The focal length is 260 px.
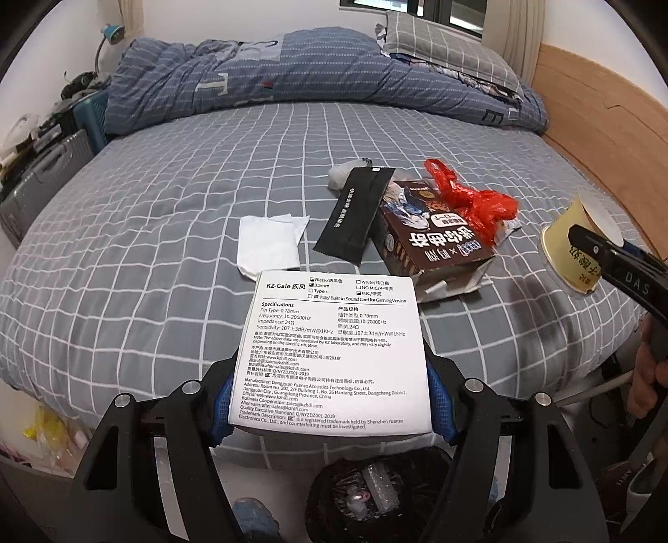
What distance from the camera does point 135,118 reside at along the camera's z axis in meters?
0.609

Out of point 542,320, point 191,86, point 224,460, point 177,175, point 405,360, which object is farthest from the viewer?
point 191,86

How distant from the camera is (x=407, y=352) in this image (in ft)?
0.296

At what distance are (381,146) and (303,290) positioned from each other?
0.493m

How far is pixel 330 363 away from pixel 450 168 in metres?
0.499

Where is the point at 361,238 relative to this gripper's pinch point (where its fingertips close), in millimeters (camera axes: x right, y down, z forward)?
(31, -71, 128)

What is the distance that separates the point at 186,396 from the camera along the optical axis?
67 millimetres

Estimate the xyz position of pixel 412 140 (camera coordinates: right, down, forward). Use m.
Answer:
(0.198, -0.325, 0.545)

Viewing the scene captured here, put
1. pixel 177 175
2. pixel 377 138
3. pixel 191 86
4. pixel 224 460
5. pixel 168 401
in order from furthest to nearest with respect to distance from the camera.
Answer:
pixel 191 86, pixel 377 138, pixel 177 175, pixel 224 460, pixel 168 401

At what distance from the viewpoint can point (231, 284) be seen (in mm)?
239

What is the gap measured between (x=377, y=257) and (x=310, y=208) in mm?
114

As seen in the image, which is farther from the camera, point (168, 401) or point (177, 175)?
point (177, 175)

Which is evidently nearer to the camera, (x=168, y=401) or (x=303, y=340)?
(x=168, y=401)

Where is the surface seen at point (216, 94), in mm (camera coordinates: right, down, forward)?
(-405, -633, 676)

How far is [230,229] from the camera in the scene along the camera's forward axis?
0.957ft

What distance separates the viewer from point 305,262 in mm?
269

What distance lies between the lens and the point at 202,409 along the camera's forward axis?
66 millimetres

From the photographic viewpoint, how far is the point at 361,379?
8.3cm

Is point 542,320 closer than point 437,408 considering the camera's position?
No

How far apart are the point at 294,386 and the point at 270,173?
378 mm

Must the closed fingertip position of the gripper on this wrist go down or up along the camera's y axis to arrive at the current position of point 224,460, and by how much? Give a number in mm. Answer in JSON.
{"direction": "down", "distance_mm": 127}

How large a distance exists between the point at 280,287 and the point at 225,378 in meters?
0.045

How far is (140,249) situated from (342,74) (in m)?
0.813

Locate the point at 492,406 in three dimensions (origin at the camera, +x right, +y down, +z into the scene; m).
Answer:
(0.050, 0.041, 0.061)

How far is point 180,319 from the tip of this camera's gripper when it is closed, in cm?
15.7

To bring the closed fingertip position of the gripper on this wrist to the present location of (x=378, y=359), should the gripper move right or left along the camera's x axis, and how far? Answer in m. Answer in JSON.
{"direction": "right", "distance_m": 0.017}

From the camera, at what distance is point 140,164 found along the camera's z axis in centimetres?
46.0
